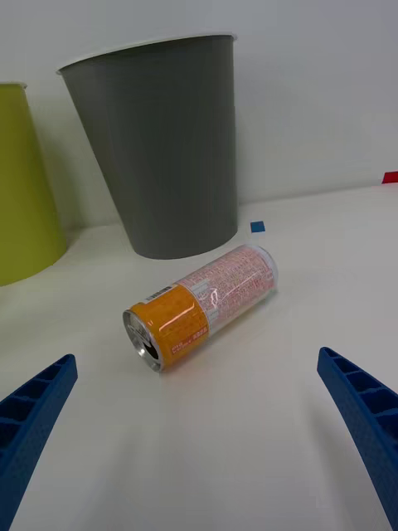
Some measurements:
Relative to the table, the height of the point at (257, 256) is 5 cm.
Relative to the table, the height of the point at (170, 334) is 4 cm.
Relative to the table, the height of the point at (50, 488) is 0 cm.
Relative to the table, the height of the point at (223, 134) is 13 cm.
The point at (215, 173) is 9 cm above the table.
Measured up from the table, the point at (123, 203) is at 8 cm.
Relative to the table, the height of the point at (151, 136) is 15 cm.
